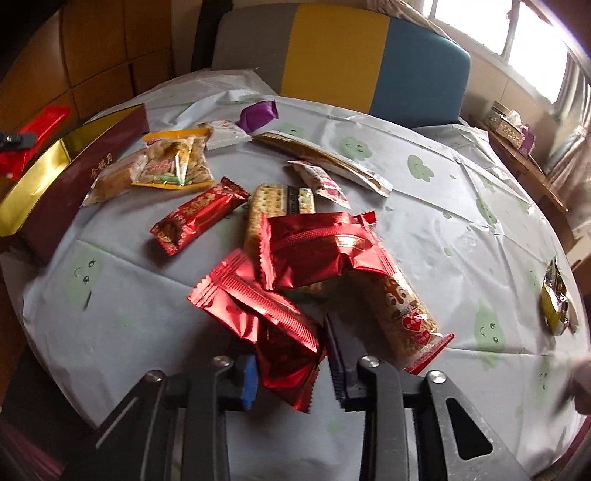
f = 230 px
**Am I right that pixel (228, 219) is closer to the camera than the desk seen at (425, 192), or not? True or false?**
true

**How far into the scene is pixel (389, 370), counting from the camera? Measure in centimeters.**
7.0

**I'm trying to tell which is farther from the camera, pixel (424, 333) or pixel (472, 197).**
pixel (472, 197)

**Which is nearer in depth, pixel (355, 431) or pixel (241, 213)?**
pixel (355, 431)

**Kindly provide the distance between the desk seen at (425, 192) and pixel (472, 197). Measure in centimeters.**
11.0

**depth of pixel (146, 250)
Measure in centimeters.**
14.9

